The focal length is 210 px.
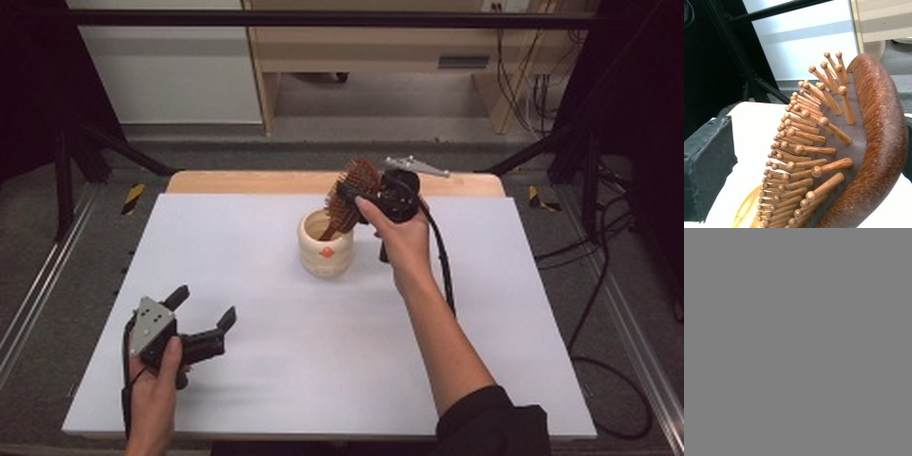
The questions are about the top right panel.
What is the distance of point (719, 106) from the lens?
58.23 inches

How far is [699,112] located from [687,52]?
387mm

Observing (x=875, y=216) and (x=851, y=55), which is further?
(x=851, y=55)

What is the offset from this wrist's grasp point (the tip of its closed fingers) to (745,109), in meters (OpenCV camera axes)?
(-0.141, -0.017, 0.410)

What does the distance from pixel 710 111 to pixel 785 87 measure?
26.43 inches

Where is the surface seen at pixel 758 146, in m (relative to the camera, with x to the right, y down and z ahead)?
(-0.075, 0.062, 0.392)

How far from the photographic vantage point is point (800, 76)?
65.97 inches

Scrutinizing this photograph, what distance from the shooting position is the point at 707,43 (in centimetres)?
133.1

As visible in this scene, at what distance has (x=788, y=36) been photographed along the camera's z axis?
4.795 ft

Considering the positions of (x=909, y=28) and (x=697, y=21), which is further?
(x=697, y=21)

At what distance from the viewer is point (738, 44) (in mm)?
1351

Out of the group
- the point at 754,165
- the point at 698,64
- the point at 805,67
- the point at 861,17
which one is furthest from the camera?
the point at 805,67

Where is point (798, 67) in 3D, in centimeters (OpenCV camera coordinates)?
(0.3, -36.1, 161.8)

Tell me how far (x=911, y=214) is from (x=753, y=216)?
6.59 inches

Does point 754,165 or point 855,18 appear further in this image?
point 855,18

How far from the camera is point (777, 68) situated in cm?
172.3

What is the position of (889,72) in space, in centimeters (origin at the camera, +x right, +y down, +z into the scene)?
(66.4, -30.0, 150.3)

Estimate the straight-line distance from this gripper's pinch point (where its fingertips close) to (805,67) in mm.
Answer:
1521

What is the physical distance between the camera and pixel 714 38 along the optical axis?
135.6 centimetres

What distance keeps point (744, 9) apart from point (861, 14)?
0.690 m

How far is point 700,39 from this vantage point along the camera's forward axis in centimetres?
129.9

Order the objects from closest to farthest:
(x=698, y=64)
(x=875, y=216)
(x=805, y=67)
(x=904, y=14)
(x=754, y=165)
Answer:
1. (x=875, y=216)
2. (x=754, y=165)
3. (x=904, y=14)
4. (x=698, y=64)
5. (x=805, y=67)

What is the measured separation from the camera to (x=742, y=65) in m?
1.395

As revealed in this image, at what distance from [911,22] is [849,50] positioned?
36.6cm

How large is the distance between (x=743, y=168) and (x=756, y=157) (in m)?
0.030

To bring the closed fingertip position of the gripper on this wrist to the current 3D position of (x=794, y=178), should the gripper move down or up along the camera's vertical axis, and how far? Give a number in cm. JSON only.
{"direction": "down", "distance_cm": 1.8}

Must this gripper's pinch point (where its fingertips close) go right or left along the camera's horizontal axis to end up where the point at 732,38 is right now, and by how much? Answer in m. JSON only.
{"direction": "left", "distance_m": 0.425}
